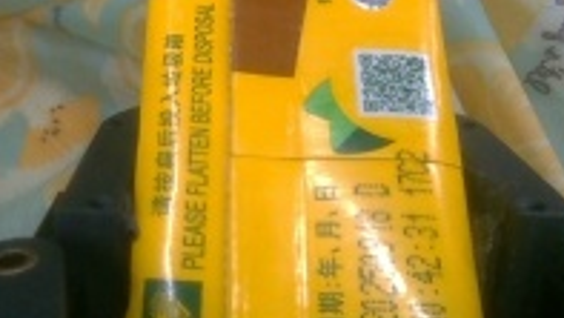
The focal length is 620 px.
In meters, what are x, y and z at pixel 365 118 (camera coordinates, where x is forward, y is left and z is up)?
(0.076, -0.010, 0.005)

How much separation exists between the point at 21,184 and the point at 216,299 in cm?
12.7

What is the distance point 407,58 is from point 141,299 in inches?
1.70

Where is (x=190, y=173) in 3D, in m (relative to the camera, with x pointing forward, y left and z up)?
(0.074, 0.011, -0.002)

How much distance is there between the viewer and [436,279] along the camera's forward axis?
7.2 centimetres

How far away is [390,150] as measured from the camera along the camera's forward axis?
0.247 ft

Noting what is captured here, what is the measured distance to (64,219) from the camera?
0.068 meters

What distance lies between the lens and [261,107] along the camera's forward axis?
75 millimetres

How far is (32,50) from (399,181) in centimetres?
14.6

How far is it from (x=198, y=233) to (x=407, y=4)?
39mm

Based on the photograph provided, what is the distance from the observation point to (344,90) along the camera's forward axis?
0.077 m

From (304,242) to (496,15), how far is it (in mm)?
71

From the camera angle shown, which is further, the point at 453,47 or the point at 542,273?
the point at 453,47

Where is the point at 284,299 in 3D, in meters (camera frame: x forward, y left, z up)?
(0.070, 0.000, -0.015)

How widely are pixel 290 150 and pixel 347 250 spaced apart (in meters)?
0.013

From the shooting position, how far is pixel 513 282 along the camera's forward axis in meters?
0.075

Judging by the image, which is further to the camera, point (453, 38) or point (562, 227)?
point (453, 38)

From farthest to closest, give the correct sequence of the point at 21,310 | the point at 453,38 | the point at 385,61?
the point at 453,38, the point at 385,61, the point at 21,310

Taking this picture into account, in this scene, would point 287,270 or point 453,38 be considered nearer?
point 287,270

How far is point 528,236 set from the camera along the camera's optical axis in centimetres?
7.3

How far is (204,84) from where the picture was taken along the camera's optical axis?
76mm

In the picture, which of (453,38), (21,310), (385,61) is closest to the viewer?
(21,310)

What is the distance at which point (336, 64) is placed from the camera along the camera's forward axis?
77 millimetres
